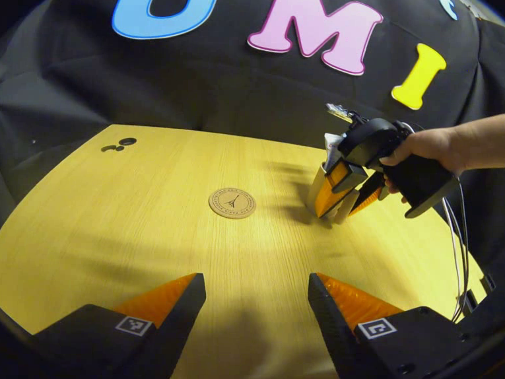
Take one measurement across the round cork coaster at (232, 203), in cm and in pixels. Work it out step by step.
Physical size ≈ 8.9 cm
Opposite edges: (208, 203), (255, 203)
Apparent size = 255 - 208 = 47 px
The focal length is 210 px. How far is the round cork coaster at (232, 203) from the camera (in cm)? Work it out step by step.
Depth = focal length * physical size / apparent size = 210 * 8.9 / 47 = 39.8 cm
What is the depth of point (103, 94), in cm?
44.3
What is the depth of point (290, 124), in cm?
61.4
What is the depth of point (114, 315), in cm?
6.4
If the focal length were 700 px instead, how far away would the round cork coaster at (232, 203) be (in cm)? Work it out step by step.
Depth = focal length * physical size / apparent size = 700 * 8.9 / 47 = 132.6 cm
